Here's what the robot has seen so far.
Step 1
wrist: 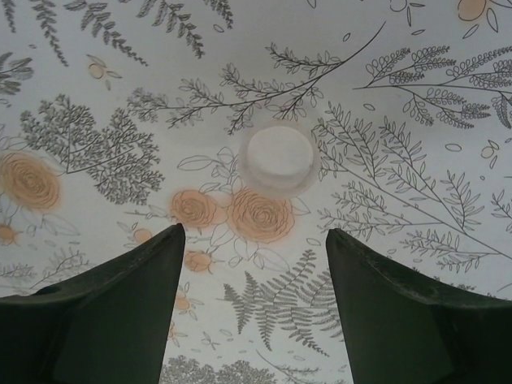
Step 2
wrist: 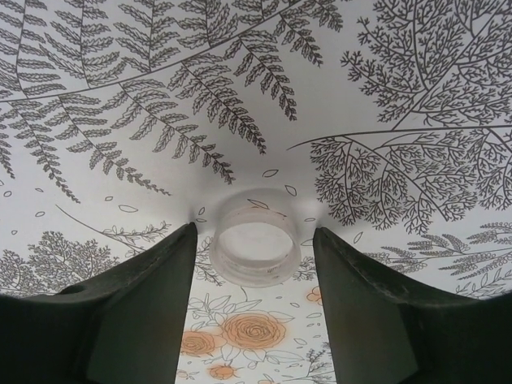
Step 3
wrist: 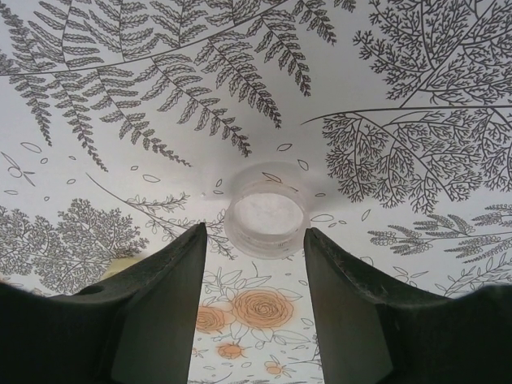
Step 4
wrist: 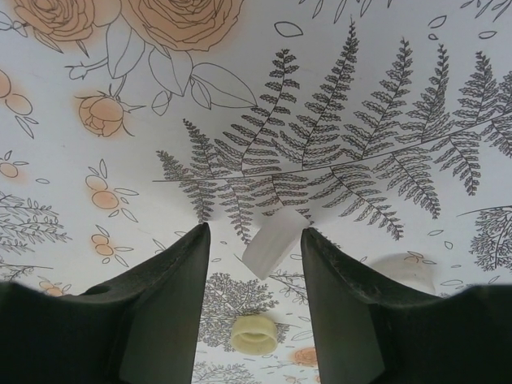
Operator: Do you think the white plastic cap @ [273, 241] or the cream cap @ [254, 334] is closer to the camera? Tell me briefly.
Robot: The white plastic cap, it seems.
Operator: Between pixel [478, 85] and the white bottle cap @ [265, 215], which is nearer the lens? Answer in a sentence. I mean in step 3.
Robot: Pixel [478, 85] is nearer.
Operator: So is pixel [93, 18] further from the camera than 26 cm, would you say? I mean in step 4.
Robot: no
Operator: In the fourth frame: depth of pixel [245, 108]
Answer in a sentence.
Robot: That's 12.0 cm.
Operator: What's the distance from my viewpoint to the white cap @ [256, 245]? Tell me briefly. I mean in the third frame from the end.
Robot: 15.5 cm, roughly.
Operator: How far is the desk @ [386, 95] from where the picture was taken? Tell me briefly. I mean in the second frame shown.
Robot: 11.2 cm or so.
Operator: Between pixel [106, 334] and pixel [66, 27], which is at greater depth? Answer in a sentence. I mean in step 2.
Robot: The more distant is pixel [66, 27].
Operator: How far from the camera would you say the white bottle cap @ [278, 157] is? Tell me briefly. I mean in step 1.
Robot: Approximately 17.2 cm.
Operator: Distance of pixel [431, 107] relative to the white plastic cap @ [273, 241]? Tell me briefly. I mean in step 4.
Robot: 8.5 cm or so.
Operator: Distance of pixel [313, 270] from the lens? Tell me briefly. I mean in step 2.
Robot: Depth: 16.4 cm.
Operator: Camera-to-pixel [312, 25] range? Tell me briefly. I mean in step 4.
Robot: Maybe 10.1 cm.
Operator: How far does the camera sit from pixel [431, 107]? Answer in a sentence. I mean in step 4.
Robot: The camera is 11.5 cm from pixel [431, 107].
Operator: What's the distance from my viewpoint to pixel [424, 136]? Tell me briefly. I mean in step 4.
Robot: Looks like 12.2 cm.
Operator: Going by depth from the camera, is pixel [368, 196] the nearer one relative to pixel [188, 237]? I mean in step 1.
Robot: yes
